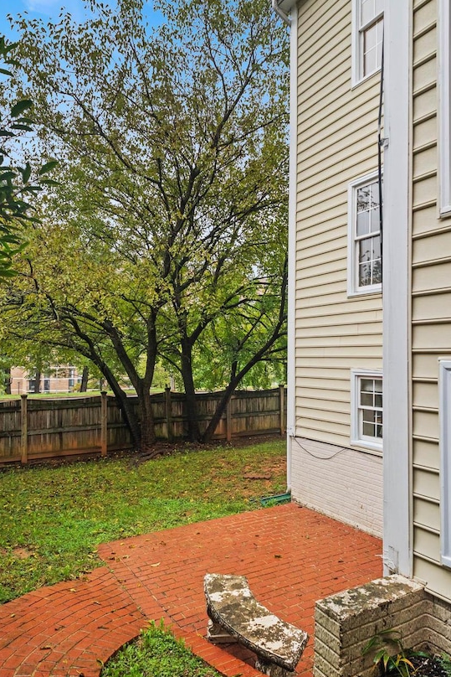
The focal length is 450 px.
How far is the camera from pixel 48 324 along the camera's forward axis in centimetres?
1007

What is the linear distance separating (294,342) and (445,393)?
5018 mm

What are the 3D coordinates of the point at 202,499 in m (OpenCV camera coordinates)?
(-0.39, 2.76, 7.72)

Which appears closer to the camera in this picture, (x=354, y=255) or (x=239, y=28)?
(x=354, y=255)

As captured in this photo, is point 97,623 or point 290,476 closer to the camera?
point 97,623

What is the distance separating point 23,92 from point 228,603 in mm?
10924

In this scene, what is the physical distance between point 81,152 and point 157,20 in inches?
133

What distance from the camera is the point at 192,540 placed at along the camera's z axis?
5912 millimetres

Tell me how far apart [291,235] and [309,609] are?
223 inches

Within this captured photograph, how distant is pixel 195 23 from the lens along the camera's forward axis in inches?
397

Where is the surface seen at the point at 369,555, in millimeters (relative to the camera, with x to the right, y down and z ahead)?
(1726, 2610, 5491)

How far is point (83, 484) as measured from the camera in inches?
340

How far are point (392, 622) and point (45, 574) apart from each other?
3.67m

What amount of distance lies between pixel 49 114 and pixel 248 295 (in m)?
6.81

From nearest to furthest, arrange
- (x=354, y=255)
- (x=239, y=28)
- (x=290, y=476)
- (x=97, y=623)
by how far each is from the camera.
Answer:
1. (x=97, y=623)
2. (x=354, y=255)
3. (x=290, y=476)
4. (x=239, y=28)

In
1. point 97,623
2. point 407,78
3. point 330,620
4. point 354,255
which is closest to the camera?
point 330,620

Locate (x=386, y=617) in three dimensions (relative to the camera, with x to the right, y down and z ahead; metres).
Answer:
(0.99, 1.71, 2.80)

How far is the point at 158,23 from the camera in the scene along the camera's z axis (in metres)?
9.92

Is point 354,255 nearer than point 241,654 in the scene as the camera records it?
No

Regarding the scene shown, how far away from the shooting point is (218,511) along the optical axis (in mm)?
7109

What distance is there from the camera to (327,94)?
23.1 ft

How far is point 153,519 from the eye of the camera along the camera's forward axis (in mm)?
6734

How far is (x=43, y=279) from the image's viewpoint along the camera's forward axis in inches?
352
